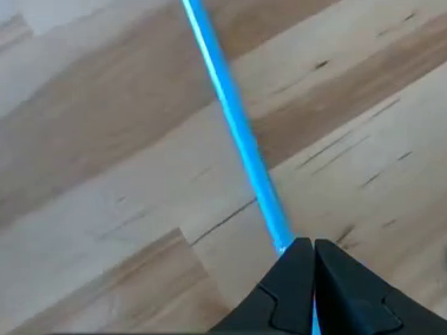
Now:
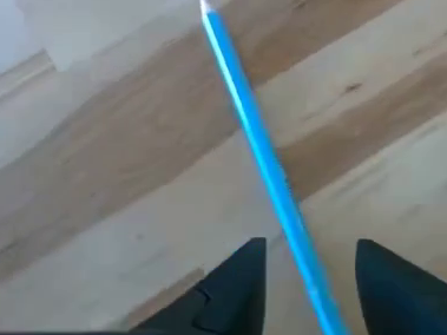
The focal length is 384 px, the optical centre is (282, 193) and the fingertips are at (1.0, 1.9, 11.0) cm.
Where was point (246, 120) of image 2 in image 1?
[222, 93]
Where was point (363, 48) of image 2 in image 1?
[332, 28]
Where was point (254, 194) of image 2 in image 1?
[229, 161]
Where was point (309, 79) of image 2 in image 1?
[281, 55]
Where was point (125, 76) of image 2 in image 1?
[104, 43]
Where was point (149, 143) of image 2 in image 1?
[129, 109]
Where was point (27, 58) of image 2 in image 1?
[4, 21]
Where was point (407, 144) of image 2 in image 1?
[368, 119]
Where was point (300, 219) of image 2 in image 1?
[270, 186]
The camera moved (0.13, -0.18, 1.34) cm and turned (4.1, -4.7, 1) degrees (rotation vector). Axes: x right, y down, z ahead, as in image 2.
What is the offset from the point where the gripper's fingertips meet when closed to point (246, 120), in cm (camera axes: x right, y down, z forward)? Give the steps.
In image 1: (222, 93)
Lens distortion: small
With the camera's turn undone = (222, 93) rotated by (-4.1, 4.7, -1) degrees = (253, 123)
Parallax in x = 253 - 246 = 7 px, too small to triangulate
Depth by eye: about 13.8 cm
Right of the camera = (x - centre x) * depth / focal length = (246 - 282) * 13.8 / 384 = -1.3 cm
Down from the camera = (y - centre y) * depth / focal length = (120 - 193) * 13.8 / 384 = -2.6 cm
From the fingertips = (right, down, depth) - fingertips = (-1.3, -2.6, 13.8) - (1.0, 1.9, 11.0) = (-2.3, -4.5, 2.8) cm
Between the fingers? no
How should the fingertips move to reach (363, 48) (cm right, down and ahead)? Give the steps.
In image 1: (332, 28)
Lens distortion: small
With the camera's turn undone = (332, 28) rotated by (-4.1, 4.7, -1) degrees = (360, 57)
Parallax in y = 57 - 48 = 9 px, too small to triangulate
Depth by eye: about 14.3 cm
Right of the camera = (x - centre x) * depth / focal length = (363 - 282) * 14.3 / 384 = 3.0 cm
Down from the camera = (y - centre y) * depth / focal length = (48 - 193) * 14.3 / 384 = -5.4 cm
From the fingertips = (right, down, depth) - fingertips = (3.0, -5.4, 14.3) - (1.0, 1.9, 11.0) = (2.0, -7.3, 3.3) cm
Between the fingers? no
